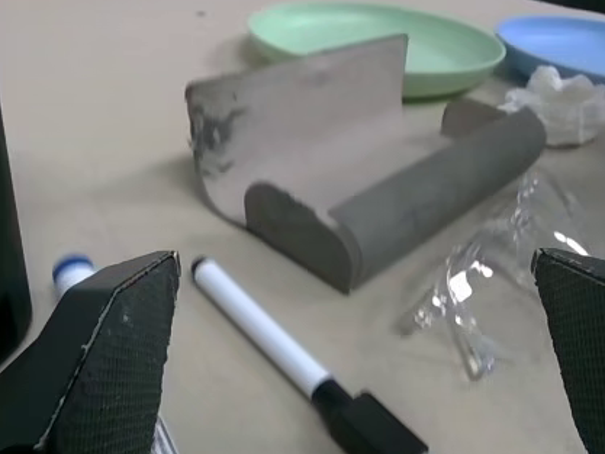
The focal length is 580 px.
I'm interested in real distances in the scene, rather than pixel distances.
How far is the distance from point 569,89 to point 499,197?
12.2cm

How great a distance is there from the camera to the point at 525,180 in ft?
0.935

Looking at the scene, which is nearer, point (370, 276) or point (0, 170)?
point (0, 170)

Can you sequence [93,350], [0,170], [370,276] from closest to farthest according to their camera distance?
[93,350], [0,170], [370,276]

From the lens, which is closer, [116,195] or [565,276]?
[565,276]

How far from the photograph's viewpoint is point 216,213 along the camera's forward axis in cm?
24.5

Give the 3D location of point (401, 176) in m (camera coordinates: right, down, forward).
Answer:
(0.038, -0.020, 0.224)

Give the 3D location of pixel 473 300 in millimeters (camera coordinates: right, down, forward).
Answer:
(61, 27, 205)

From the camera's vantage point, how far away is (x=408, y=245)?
0.719ft

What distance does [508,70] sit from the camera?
435 millimetres

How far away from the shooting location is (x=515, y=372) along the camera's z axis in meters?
0.177

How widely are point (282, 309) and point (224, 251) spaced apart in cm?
4.1

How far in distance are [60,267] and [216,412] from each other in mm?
77

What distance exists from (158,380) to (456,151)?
0.620 ft

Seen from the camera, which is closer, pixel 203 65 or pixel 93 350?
pixel 93 350

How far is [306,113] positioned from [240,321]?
133mm

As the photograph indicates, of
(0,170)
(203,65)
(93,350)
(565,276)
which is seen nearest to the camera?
(93,350)

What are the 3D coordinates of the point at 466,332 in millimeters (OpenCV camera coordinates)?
(55, 35, 191)

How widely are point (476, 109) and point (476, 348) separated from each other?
0.533 ft

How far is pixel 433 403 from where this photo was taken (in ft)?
0.541

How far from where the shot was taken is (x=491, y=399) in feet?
0.550

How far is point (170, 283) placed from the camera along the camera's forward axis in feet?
0.329

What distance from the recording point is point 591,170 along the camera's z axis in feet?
0.994
